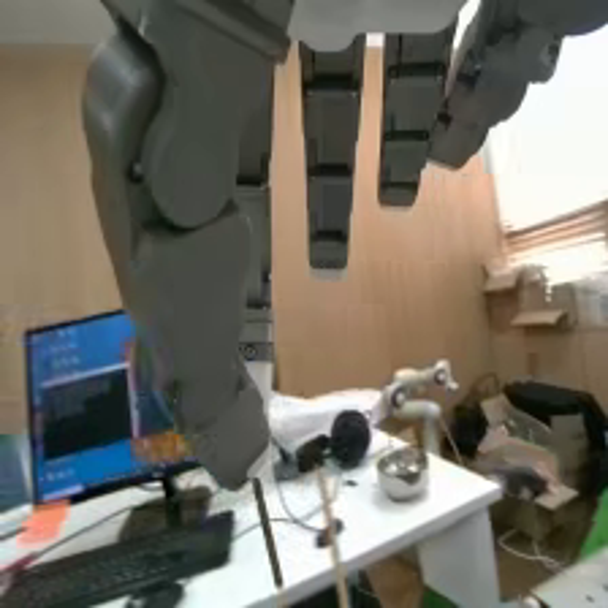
I'd like the distance from the camera to the shiny metal bowl near [403, 473]. Round it. 75 centimeters
What is the direct line distance between the spot at pixel [397, 343] and the spot at pixel [527, 229]? Round it. 139 centimeters
which is nearer, the spot at pixel [85, 479] or the black keyboard near [115, 563] The black keyboard near [115, 563]
Going by depth from the camera, is the spot at pixel [419, 384] the nearer one relative to the monitor near [88, 408]? Yes or no? No
